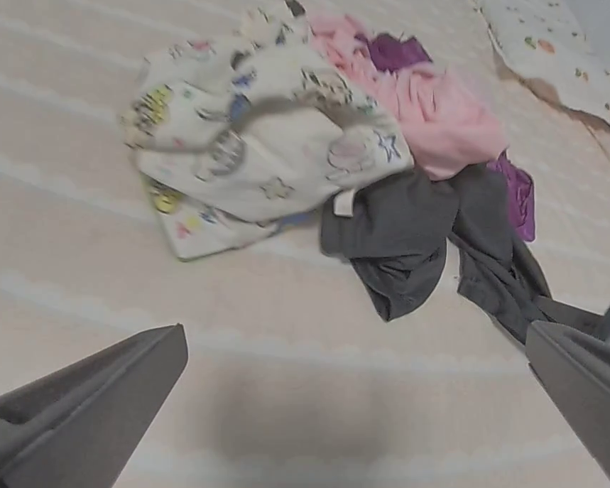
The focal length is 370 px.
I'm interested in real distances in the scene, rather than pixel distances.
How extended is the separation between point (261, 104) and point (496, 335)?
289 mm

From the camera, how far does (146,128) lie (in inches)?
9.09

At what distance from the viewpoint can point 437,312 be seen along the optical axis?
1.031ft

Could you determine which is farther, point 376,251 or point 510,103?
point 510,103

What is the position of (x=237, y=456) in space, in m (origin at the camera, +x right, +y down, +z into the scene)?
(-0.042, 0.128, 0.215)

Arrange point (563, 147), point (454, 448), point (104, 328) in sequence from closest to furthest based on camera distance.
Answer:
point (104, 328) < point (454, 448) < point (563, 147)

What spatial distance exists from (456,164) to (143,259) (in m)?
0.26

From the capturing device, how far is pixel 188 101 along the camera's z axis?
9.38 inches

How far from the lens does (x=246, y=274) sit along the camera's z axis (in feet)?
0.90

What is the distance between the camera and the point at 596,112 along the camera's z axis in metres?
0.67

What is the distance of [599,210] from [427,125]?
1.589 feet

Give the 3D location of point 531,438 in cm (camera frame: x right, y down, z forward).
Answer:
(18.6, 17.9, 27.7)

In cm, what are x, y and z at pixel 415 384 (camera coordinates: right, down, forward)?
(8.1, 11.0, 27.5)

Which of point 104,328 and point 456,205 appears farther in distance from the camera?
point 456,205

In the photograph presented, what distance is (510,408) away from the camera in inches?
11.34

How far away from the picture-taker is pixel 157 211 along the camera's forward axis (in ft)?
0.85

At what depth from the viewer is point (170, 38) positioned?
35.9 cm

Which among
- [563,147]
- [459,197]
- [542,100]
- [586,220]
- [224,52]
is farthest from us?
[542,100]

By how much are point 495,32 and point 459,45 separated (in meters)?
0.19

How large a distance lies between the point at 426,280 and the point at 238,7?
0.42 m

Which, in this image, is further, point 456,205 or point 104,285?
point 456,205

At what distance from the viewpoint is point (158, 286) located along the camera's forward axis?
0.25 meters

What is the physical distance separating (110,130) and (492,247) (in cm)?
36.7
